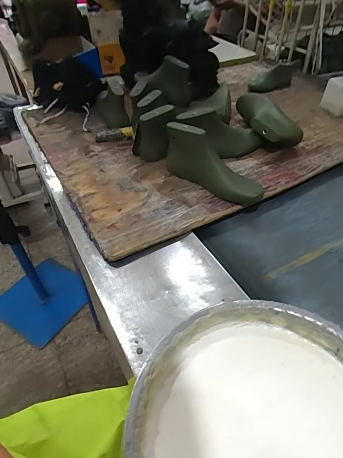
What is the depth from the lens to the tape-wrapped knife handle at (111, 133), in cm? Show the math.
Opposite edges: (95, 137), (133, 132)
Actual size across the line of sight ≈ 11.7 cm
Size in pixels = √((133 − 95)² + (137 − 132)²) = 38 px
Focal length ≈ 310 px
Depth = focal length × actual size ÷ size in pixels = 310 × 11.7 ÷ 38 = 95.4 cm
